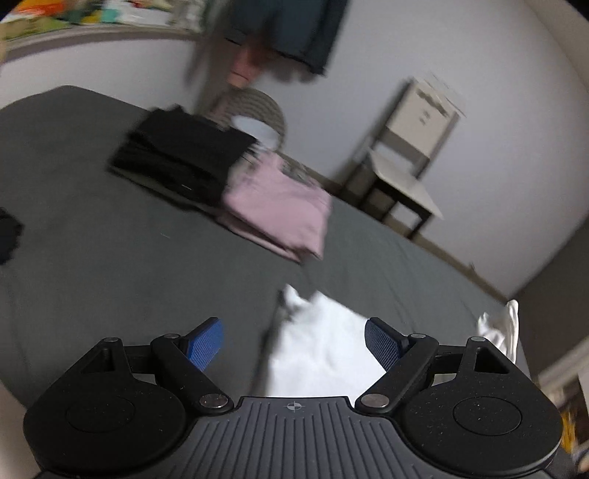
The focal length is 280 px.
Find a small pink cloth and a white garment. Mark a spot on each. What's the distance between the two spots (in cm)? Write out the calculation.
Small pink cloth: pixel (272, 210), depth ≈ 35.9 cm
White garment: pixel (320, 356), depth ≈ 25.3 cm
Difference in the image plane ≈ 16.5 cm
Depth difference = 35.9 − 25.3 = 10.6 cm
Total distance = √(difference in the image plane² + depth difference²) = √(16.5² + 10.6²) = 19.6 cm
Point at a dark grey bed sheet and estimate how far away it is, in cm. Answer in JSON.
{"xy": [107, 260], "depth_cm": 23.9}
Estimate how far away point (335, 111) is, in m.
1.390
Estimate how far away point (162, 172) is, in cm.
31.9
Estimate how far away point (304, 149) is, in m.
1.572
